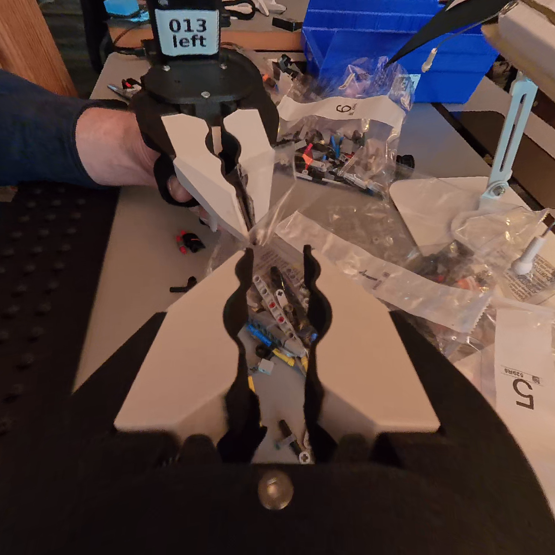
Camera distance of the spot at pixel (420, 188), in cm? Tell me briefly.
The range from the camera to the spot at pixel (420, 188) is 38.7 cm.

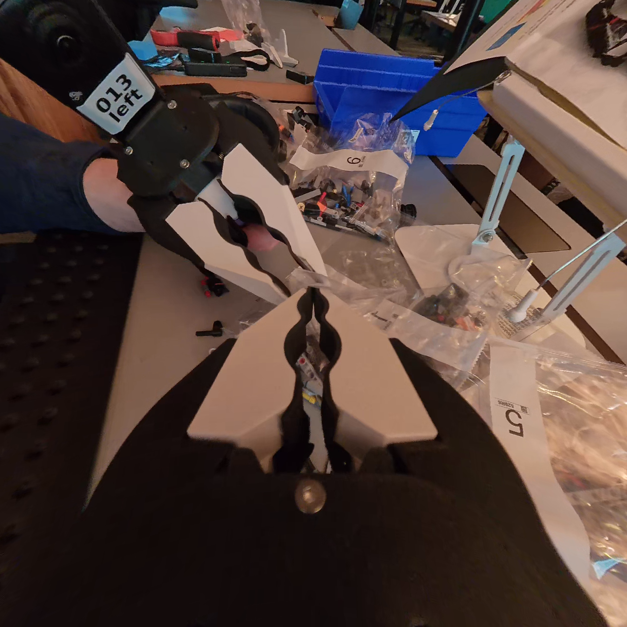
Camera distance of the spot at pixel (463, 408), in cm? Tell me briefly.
The range from the camera to the spot at pixel (463, 408) is 7.1 cm.

